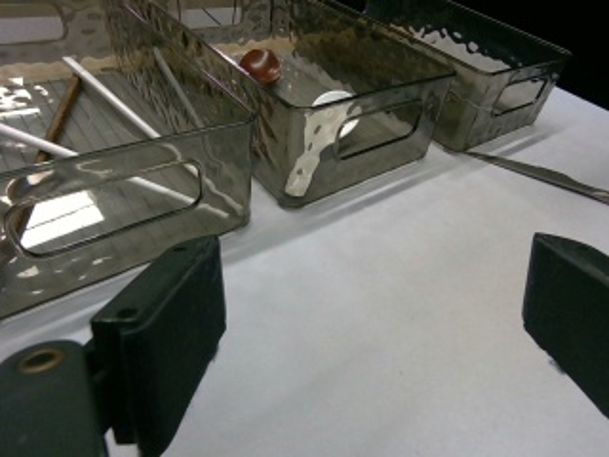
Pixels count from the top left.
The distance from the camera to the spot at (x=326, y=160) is 27.2 cm.
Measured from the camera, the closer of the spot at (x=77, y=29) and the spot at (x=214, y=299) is the spot at (x=214, y=299).
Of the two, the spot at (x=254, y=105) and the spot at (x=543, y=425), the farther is the spot at (x=254, y=105).
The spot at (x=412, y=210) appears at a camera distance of 29.8 cm.
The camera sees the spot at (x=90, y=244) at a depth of 20.8 cm.
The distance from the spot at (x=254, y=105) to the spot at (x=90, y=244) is 12.5 cm.
